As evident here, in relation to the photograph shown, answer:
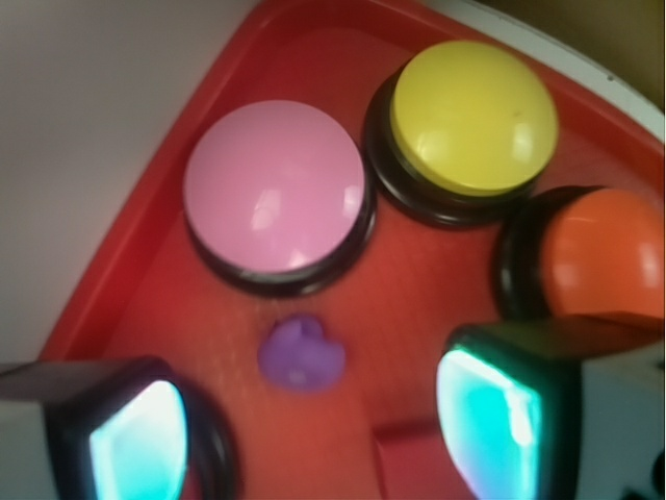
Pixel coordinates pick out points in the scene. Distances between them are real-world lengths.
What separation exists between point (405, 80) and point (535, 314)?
0.111 m

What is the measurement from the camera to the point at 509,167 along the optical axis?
13.5cm

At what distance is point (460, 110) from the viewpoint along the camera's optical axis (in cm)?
13.4

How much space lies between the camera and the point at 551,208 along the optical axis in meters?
0.144

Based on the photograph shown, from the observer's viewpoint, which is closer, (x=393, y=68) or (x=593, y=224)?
(x=593, y=224)

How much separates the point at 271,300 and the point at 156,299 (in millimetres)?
53

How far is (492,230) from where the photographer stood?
16.5 centimetres

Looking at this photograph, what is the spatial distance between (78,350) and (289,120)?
0.133 metres

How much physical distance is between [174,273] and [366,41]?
0.158 metres

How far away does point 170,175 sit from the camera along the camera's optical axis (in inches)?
6.13

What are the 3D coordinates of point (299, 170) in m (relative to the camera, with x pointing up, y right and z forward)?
(0.033, -0.007, 0.133)

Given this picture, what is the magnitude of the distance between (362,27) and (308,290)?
0.146 m

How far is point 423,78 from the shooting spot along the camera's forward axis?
138 millimetres

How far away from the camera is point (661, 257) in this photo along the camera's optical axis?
13.0 centimetres

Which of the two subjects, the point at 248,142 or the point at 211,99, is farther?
the point at 211,99

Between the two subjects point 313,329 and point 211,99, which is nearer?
point 313,329

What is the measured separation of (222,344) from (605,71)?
0.275 meters

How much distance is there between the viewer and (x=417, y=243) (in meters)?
0.164

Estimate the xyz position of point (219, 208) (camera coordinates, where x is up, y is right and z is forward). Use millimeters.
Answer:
(18, -37, 131)

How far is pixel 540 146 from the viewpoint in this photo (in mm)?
136

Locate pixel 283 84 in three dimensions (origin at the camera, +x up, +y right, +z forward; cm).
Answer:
(8.8, -1.7, 17.6)
